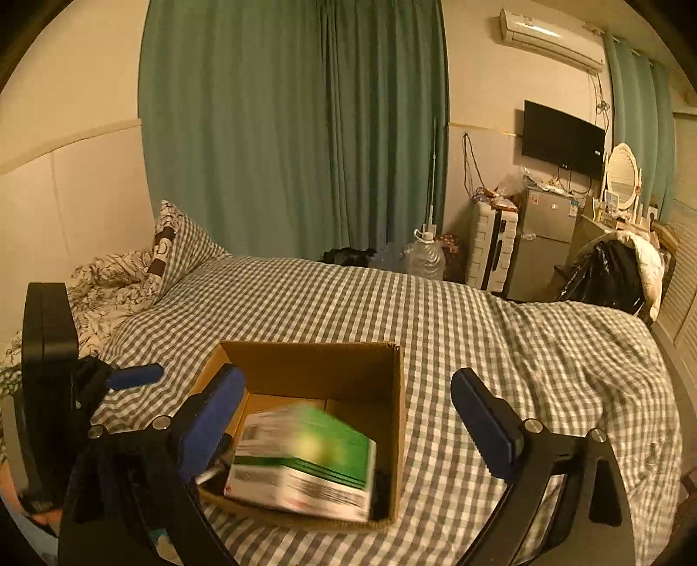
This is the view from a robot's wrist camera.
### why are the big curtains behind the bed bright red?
They're not red, they're green.

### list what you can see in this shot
A cardboard box with a green and white carton in it, a checked bed cover, curtains, a suitcase, a small fridge, a TV, an air conditioner, an oval mirror and gripper jaws.

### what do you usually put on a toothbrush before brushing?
toothpaste

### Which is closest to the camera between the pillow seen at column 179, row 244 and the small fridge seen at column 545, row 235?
The pillow.

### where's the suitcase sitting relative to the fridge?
The suitcase is standing right next to the fridge, on its left side.

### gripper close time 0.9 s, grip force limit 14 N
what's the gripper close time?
The gripper close time is 0.9 s.

